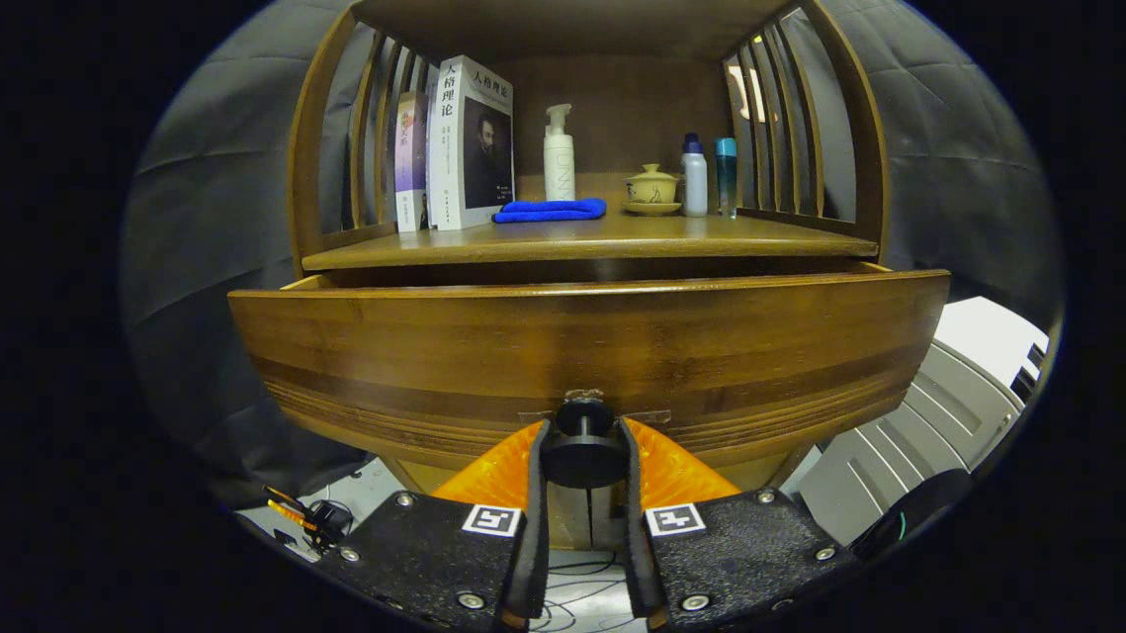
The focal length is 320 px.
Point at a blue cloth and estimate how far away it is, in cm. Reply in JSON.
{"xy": [586, 209], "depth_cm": 39.4}
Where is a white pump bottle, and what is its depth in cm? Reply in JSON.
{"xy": [560, 149], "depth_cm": 41.3}
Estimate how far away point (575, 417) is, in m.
0.14
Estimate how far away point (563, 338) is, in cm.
14.2
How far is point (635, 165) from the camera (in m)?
0.52
